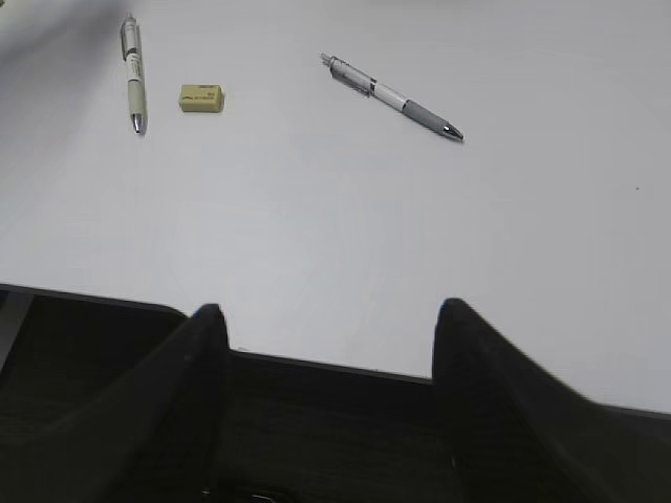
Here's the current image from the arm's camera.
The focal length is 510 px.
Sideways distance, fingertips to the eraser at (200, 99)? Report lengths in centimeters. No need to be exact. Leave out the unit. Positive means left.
+10
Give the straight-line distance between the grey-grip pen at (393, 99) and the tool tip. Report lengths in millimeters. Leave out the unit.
330
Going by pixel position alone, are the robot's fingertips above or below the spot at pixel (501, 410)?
above
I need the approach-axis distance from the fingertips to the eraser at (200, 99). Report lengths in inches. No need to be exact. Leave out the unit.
13
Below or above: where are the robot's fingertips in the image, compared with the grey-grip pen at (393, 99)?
below
